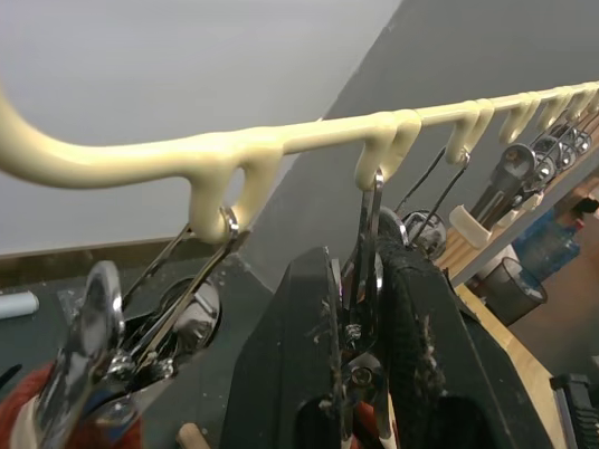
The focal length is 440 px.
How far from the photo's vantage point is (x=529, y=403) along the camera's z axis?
2.37 inches

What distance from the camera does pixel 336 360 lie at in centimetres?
6.3

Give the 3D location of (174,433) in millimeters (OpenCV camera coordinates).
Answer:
(-246, 415, 886)

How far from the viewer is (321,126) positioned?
0.298ft

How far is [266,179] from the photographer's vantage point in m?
0.09

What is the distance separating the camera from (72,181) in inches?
2.94

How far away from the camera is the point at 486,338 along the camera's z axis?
69 millimetres

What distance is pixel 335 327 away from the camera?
68 millimetres

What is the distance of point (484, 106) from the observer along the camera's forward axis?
11.5 centimetres

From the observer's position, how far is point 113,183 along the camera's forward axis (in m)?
0.07

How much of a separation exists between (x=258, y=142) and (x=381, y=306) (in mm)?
39

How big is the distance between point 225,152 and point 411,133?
5.0 centimetres

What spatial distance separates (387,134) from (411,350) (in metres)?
0.05

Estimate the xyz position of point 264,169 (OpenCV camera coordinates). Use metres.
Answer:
(-0.007, -0.011, 0.088)

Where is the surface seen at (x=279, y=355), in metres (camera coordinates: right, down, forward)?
(-0.003, 0.019, 0.065)
